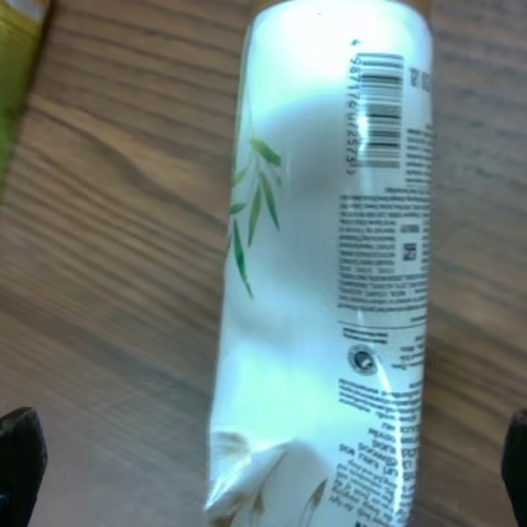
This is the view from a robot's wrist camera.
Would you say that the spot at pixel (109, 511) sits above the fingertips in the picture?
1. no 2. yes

1

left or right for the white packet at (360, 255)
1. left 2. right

2

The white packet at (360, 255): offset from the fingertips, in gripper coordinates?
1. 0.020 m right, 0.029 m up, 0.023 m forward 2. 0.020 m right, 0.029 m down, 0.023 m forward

1

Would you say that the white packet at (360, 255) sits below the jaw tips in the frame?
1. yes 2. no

2

